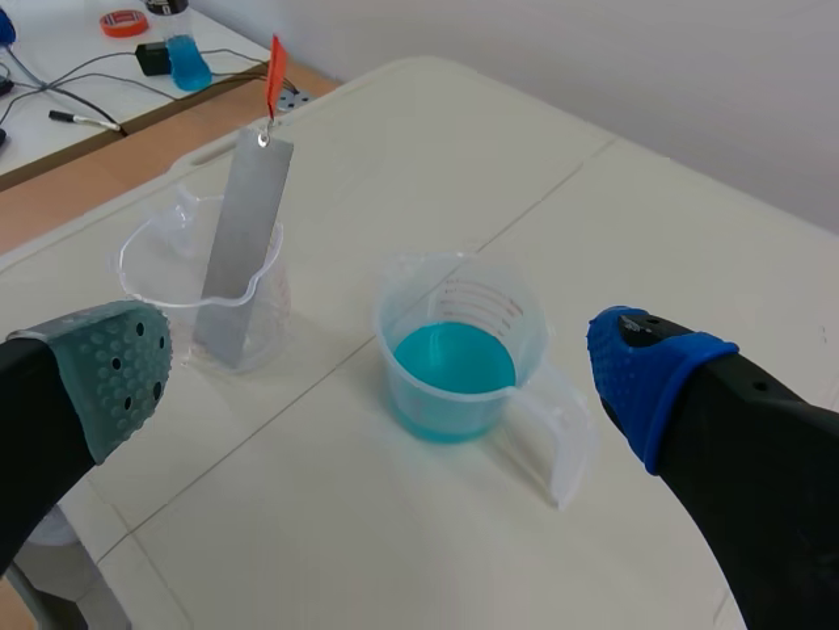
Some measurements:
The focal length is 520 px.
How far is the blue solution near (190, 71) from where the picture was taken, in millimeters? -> 933 mm
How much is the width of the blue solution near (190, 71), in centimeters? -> 5.7 cm
